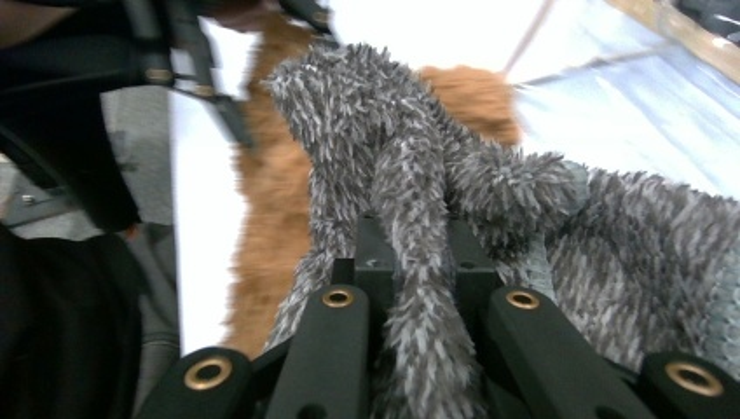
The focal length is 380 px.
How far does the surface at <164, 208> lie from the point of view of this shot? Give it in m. Roughly 1.182 m
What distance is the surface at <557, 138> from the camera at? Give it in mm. Roughly 320 mm
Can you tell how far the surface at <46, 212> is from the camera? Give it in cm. Roughly 118.1 cm
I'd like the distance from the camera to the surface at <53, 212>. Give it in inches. Roughly 46.5 in
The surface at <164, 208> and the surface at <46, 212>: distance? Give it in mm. Roughly 375 mm
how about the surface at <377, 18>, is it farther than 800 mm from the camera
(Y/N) N
